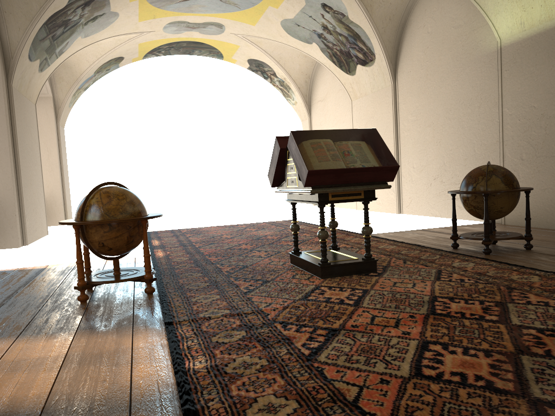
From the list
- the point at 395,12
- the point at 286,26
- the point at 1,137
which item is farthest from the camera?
the point at 286,26

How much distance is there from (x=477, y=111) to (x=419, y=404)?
10.7 meters

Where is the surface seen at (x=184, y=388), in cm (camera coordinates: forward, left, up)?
(311, 61, -111)

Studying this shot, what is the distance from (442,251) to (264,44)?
1489 centimetres

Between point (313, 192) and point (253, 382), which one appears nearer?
point (253, 382)

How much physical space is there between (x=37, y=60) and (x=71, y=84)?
5960 mm

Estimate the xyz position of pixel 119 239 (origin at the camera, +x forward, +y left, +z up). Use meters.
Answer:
(5.90, 1.94, -0.27)

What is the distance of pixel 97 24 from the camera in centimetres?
1539

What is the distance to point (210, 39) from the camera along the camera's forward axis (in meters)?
20.3

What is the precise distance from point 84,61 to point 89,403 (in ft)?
61.4

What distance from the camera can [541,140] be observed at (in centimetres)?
999

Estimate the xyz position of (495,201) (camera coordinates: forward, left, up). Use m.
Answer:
(7.43, -3.36, 0.25)

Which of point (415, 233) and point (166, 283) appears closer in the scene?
point (166, 283)

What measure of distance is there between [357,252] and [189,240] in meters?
4.69

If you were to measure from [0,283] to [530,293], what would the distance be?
731 centimetres

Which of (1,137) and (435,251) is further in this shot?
(1,137)

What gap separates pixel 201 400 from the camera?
9.62ft

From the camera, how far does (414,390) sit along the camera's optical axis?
2.90 meters

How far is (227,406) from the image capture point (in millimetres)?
2819

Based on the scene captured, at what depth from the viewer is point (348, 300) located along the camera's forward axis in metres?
5.07

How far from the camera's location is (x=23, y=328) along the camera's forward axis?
483 centimetres

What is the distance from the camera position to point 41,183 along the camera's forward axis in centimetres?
1531

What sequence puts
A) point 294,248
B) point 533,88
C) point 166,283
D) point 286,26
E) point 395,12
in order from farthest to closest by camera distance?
point 286,26 > point 395,12 > point 533,88 > point 294,248 > point 166,283
